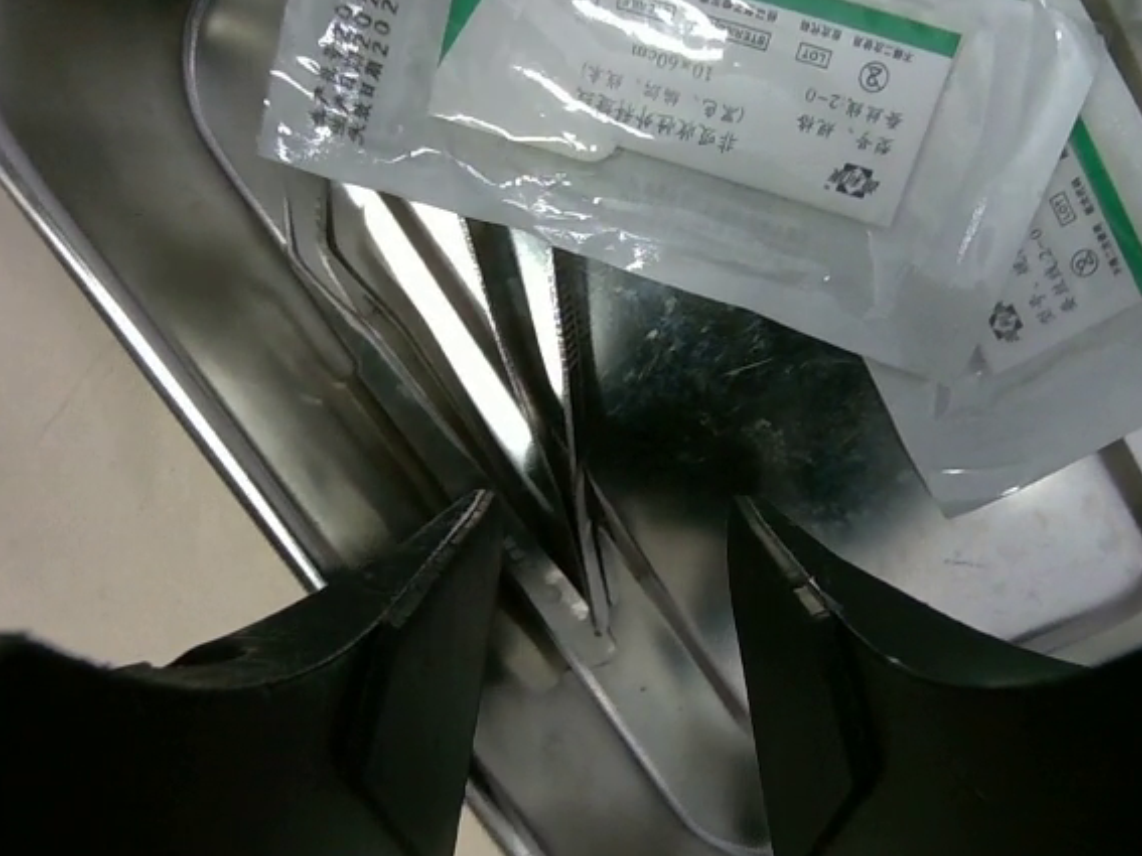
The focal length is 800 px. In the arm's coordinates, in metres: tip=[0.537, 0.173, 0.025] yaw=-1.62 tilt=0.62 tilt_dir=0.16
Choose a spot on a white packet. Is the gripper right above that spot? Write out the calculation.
White packet: pixel (897, 287)
Going straight down, the gripper lands at: (606, 476)
Error right in the image ≈ 0.051 m
Error up in the image ≈ 0.040 m
Image right, in the arm's axes = (cos(yaw), sin(yaw)) = (cos(-1.62), sin(-1.62)) = (-0.049, -0.999)
Image up, in the arm's axes = (-sin(yaw), cos(yaw)) = (0.999, -0.049)
Move = error right × image right + error up × image up = 0.051 × (-0.049, -0.999) + 0.040 × (0.999, -0.049) = (0.037, -0.053) m
Goal = tip + move = (0.537, 0.173) + (0.037, -0.053) = (0.574, 0.120) m
Distance to move = √(0.037² + (-0.053)²) = 0.065 m
Lined up (within 0.02 m)? 0.065 ≥ 0.02, so no
